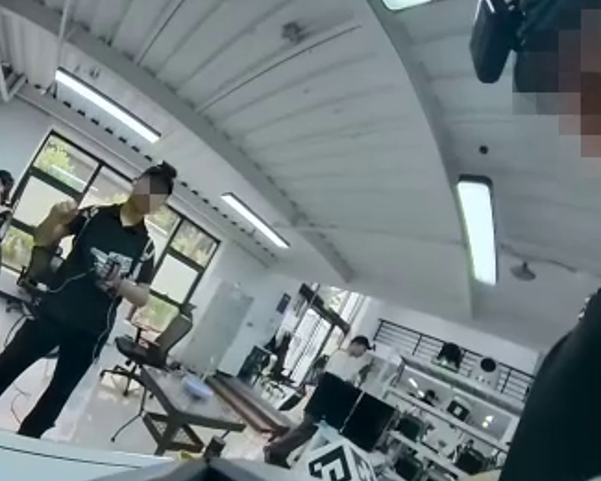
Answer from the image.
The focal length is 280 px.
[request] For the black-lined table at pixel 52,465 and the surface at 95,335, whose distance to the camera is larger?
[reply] surface at 95,335
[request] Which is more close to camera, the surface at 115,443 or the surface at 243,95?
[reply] surface at 115,443
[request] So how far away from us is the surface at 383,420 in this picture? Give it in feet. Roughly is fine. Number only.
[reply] 7
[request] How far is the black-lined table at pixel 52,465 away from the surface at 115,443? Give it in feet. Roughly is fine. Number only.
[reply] 5
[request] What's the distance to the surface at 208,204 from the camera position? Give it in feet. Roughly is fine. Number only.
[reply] 15
